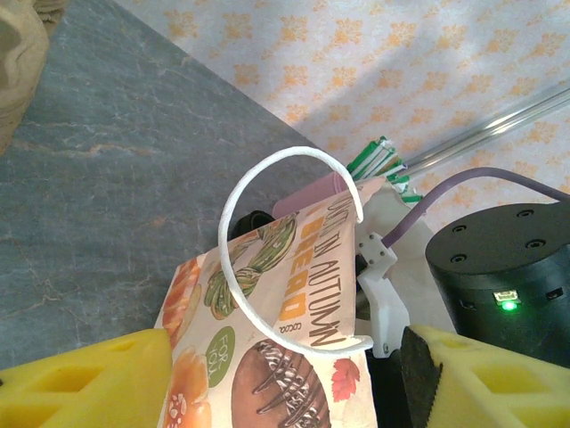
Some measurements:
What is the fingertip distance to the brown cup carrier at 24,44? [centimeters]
roughly 28.9 centimeters
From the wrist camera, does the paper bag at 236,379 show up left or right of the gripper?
left
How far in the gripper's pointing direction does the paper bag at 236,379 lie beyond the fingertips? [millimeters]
roughly 75 millimeters
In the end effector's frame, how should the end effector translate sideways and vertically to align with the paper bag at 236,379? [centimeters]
left by 2.9 centimeters; down by 10.6 centimeters
